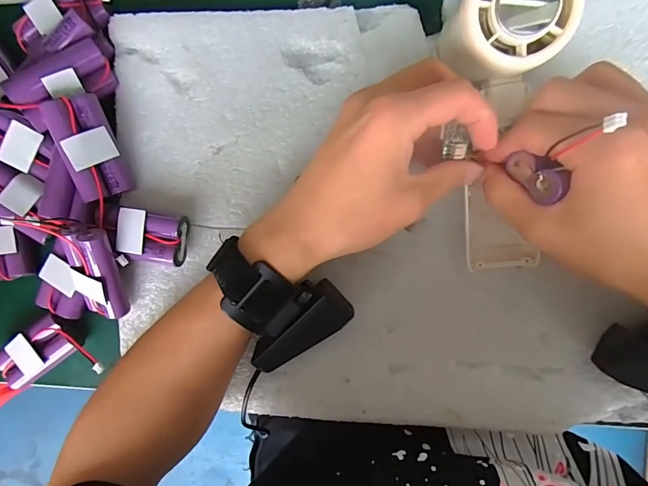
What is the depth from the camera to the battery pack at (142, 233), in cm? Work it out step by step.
Edge pixels: (105, 226), (187, 240)
Physical size across the line of sight ~ 5.8 cm
Size in the image = sqrt((187 - 105)**2 + (240 - 226)**2) = 83 px
Focal length ~ 390 px
Depth = focal length * physical size / size in the image = 390 * 5.8 / 83 = 27.3 cm
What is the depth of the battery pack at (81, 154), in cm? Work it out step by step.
Edge pixels: (64, 97), (109, 196)
Physical size across the line of sight ~ 7.3 cm
Size in the image = sqrt((109 - 64)**2 + (196 - 97)**2) = 109 px
Depth = focal length * physical size / size in the image = 390 * 7.3 / 109 = 26.1 cm
